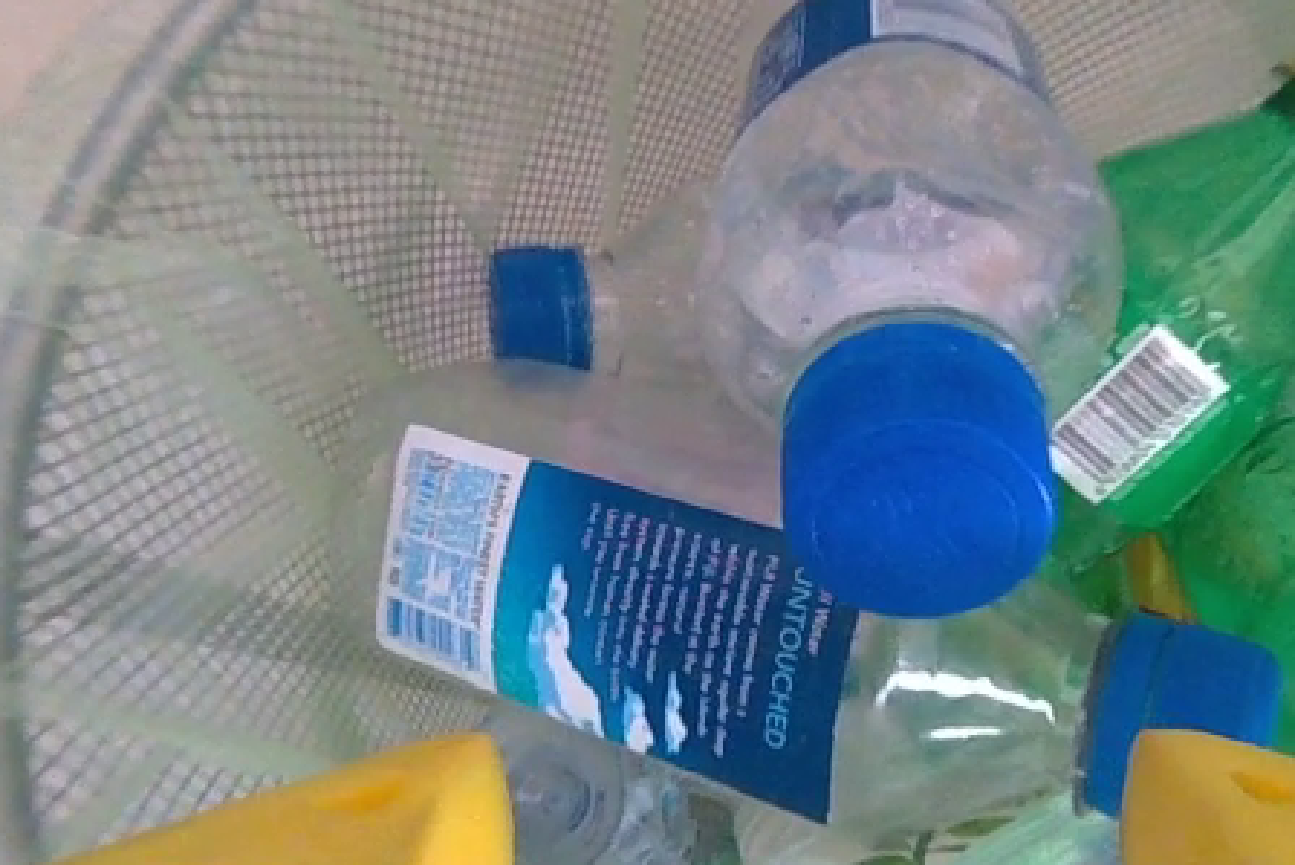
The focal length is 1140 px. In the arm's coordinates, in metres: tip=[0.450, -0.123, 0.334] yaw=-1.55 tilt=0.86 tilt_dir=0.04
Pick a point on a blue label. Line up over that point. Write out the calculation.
Blue label: at (648, 617)
Where the gripper would land: (828, 822)
Offset right in the picture ~ -0.026 m
Offset up in the picture ~ 0.030 m
Picture right, in the arm's axes = (cos(yaw), sin(yaw)) = (cos(-1.55), sin(-1.55)) = (0.021, -1.000)
Picture up, in the arm's axes = (-sin(yaw), cos(yaw)) = (1.000, 0.021)
Move = offset right * picture right + offset up * picture up = -0.026 * (0.021, -1.000) + 0.030 * (1.000, 0.021) = (0.029, 0.027) m
New position = tip + move = (0.450, -0.123) + (0.029, 0.027) = (0.479, -0.096) m
Distance to move = sqrt(0.029**2 + 0.027**2) = 0.040 m
Lined up before the move (within 0.02 m)? 0.040 >= 0.02, so no
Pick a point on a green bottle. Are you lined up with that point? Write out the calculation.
Green bottle: at (1238, 209)
Where the gripper would land: (828, 822)
Offset right in the picture ~ 0.073 m
Offset up in the picture ~ 0.098 m
Picture right, in the arm's axes = (cos(yaw), sin(yaw)) = (cos(-1.55), sin(-1.55)) = (0.021, -1.000)
Picture up, in the arm's axes = (-sin(yaw), cos(yaw)) = (1.000, 0.021)
Move = offset right * picture right + offset up * picture up = 0.073 * (0.021, -1.000) + 0.098 * (1.000, 0.021) = (0.100, -0.071) m
New position = tip + move = (0.450, -0.123) + (0.100, -0.071) = (0.550, -0.194) m
Distance to move = sqrt(0.100**2 + (-0.071)**2) = 0.123 m
Lined up (within 0.02 m)? 0.123 >= 0.02, so no
